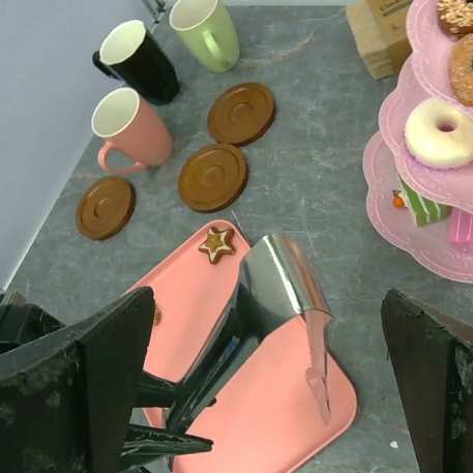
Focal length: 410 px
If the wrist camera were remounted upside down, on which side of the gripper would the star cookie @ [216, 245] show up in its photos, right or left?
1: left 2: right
2
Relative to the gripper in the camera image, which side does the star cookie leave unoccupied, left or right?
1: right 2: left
1
